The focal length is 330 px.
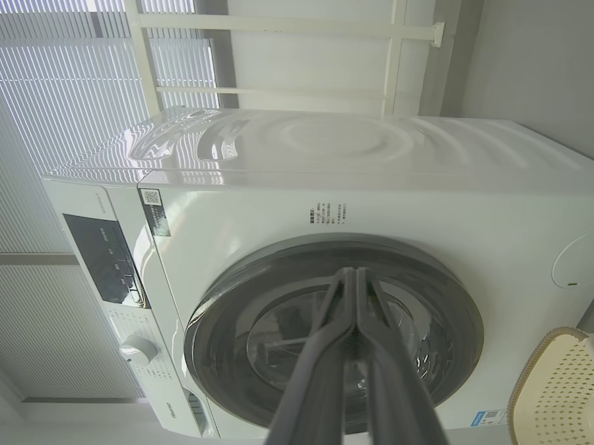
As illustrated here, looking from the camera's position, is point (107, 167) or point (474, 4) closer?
point (107, 167)

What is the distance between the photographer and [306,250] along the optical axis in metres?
0.421

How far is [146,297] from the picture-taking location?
513 mm

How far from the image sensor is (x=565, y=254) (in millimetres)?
429

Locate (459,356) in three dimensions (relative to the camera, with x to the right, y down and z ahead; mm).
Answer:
(269, 224, 489)

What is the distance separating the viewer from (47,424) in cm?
212.7

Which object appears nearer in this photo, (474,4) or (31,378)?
(474,4)

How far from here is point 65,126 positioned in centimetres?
154.5

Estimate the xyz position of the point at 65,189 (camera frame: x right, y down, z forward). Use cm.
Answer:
(-28.7, -3.9, 44.8)

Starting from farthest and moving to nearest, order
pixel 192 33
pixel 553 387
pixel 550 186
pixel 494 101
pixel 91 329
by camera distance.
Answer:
pixel 91 329
pixel 192 33
pixel 494 101
pixel 553 387
pixel 550 186

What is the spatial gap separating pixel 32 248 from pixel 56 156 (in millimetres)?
536

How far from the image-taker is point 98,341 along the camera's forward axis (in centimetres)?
203.0

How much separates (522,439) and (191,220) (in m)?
0.668

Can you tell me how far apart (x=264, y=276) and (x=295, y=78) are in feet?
3.557

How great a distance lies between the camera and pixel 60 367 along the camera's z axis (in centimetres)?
216.9

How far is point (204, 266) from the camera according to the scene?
473 mm

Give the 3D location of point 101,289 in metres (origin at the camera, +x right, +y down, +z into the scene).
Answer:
(-0.293, 0.102, 0.523)

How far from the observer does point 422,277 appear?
0.417 m

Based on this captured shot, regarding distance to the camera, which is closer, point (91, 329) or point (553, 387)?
point (553, 387)

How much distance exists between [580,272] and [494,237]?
7.06 inches

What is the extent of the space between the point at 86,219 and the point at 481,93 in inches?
41.62

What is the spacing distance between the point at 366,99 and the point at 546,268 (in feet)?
3.419

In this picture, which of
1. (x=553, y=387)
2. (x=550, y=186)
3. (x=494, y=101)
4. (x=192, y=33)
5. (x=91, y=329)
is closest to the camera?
(x=550, y=186)
